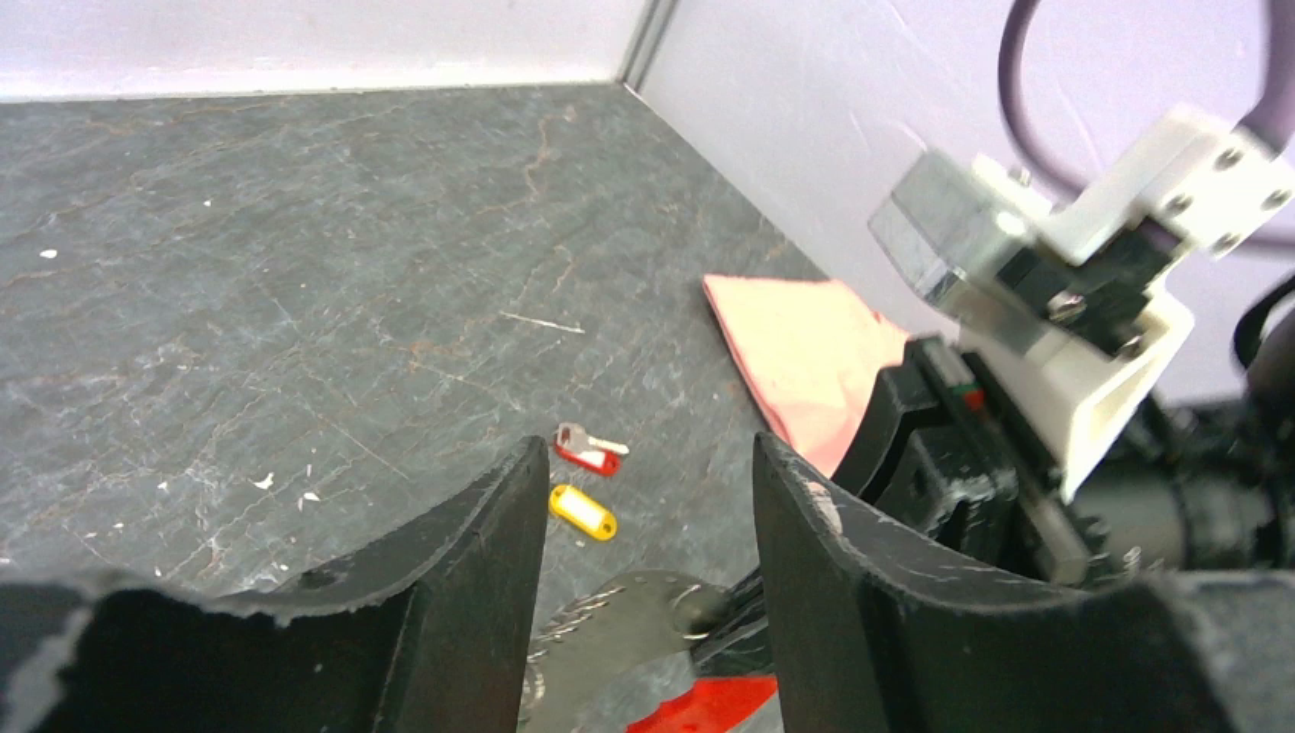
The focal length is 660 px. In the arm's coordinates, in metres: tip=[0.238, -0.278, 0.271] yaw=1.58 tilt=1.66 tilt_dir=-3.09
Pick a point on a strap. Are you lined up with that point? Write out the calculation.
Strap: at (720, 704)
Spot straight below the gripper: below the picture
Error right in the picture ≈ 0.078 m
Error up in the picture ≈ -0.010 m, after correcting for the viewing angle (in raw pixels, the point is above the landing spot)
Picture right, in the arm's axes = (cos(yaw), sin(yaw)) = (cos(1.58), sin(1.58)) = (-0.009, 1.000)
Picture up, in the arm's axes = (-sin(yaw), cos(yaw)) = (-1.000, -0.009)
Move = error right * picture right + error up * picture up = 0.078 * (-0.009, 1.000) + (-0.010) * (-1.000, -0.009) = (0.009, 0.078) m
Target = tip + move = (0.238, -0.278) + (0.009, 0.078) = (0.247, -0.200) m
Length of the move = sqrt(0.009^2 + 0.078^2) = 0.079 m
Lined up (within 0.02 m)? 0.079 >= 0.02, so no
